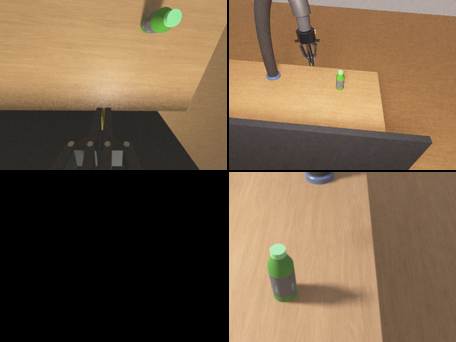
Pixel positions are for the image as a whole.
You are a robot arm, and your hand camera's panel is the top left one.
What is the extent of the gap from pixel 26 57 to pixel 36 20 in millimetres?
119

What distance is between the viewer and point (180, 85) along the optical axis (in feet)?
1.425

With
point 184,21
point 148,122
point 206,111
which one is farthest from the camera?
point 206,111

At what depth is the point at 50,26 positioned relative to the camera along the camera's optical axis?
30.8 cm

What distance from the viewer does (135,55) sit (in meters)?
0.367

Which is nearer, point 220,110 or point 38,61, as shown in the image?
point 38,61

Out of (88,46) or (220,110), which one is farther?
(220,110)

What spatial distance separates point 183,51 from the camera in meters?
0.376

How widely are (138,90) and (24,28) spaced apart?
1.362ft

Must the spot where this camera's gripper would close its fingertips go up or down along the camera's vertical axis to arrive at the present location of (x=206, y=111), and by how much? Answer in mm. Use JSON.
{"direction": "down", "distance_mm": 395}

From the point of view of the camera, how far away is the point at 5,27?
29.9cm

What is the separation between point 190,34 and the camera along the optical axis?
1.158 feet

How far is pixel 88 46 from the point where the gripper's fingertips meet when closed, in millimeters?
269

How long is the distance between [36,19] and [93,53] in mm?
179

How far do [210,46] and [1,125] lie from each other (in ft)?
3.293

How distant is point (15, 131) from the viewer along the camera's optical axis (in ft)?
1.736

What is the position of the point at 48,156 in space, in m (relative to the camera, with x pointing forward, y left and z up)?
(0.436, 0.265, -0.293)

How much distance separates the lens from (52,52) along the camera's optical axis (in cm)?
33.7

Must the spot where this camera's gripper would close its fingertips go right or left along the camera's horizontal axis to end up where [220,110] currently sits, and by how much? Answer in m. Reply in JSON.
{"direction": "right", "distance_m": 1.750}

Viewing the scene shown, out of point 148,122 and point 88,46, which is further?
point 148,122

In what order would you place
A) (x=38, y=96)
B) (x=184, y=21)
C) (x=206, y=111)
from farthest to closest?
(x=206, y=111) > (x=38, y=96) > (x=184, y=21)

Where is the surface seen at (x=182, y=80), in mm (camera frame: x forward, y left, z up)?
(426, -276, 18)

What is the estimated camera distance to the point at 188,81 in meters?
0.432

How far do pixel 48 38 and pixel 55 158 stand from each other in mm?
452

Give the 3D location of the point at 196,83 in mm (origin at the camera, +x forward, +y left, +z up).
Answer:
(439, -344, 5)

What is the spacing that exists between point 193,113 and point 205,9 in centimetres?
184.0

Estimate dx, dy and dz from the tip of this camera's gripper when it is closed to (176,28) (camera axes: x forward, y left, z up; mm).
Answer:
(205, -212, 219)
